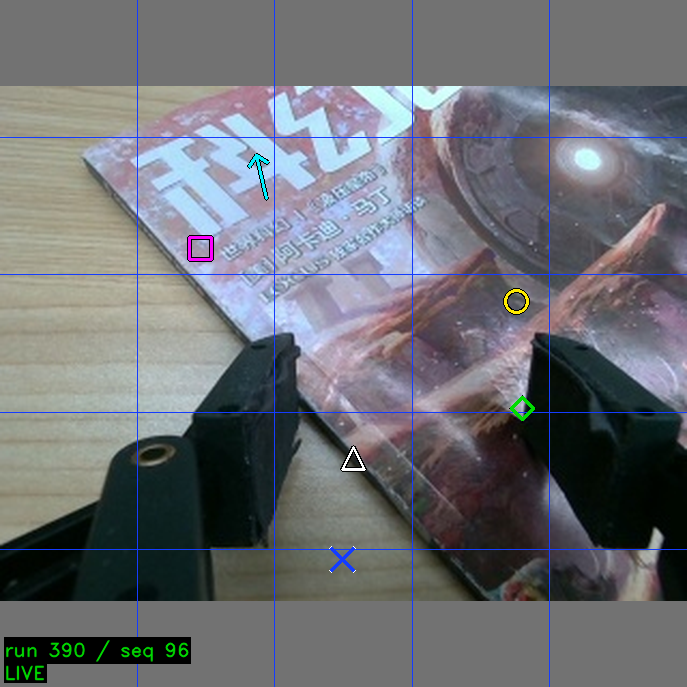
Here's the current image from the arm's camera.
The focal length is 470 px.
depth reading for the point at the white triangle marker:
9.4 centimeters
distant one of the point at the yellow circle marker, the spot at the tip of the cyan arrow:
the spot at the tip of the cyan arrow
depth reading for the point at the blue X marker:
9.6 centimeters
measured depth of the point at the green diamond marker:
9.9 centimeters
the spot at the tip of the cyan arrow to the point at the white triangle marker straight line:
9.9 centimeters
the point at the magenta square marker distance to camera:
11.9 centimeters
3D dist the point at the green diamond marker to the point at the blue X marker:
4.9 centimeters
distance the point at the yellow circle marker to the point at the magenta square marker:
8.1 centimeters
